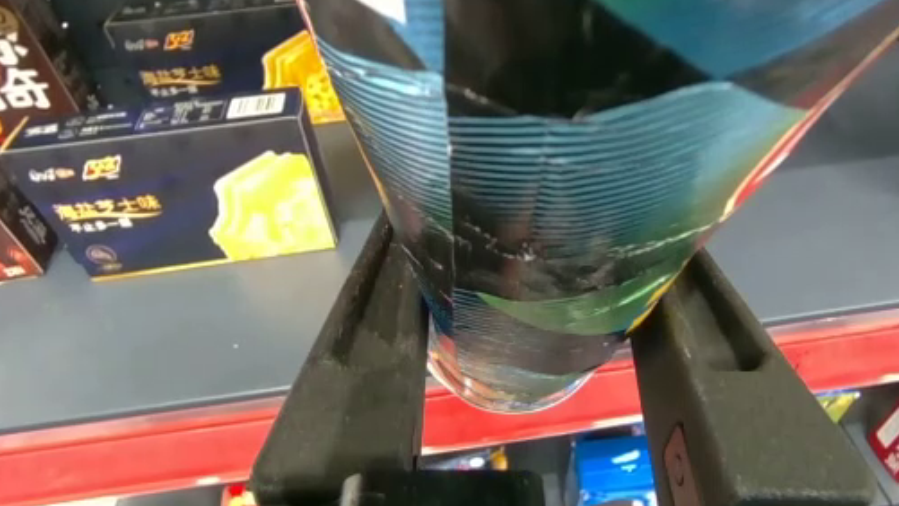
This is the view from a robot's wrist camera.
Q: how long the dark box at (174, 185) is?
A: 16 cm
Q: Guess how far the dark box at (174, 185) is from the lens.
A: 33 cm
